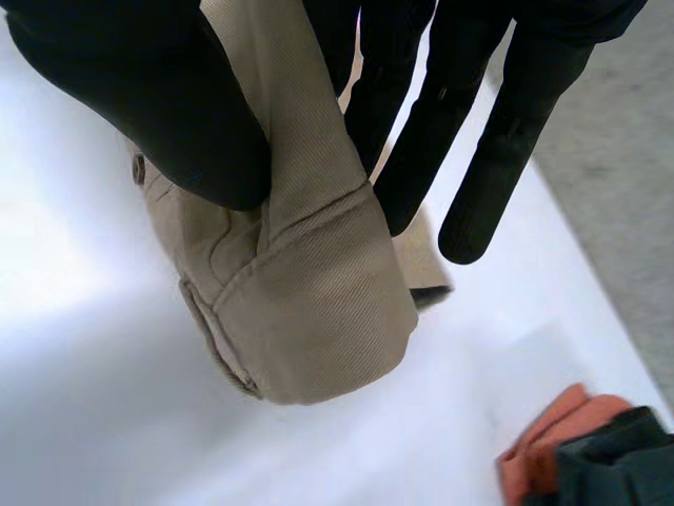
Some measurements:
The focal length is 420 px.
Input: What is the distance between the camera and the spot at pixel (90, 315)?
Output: approx. 246 mm
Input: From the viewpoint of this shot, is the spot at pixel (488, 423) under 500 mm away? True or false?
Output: true
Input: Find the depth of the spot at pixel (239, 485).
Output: approx. 255 mm
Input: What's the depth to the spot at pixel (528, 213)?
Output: approx. 612 mm
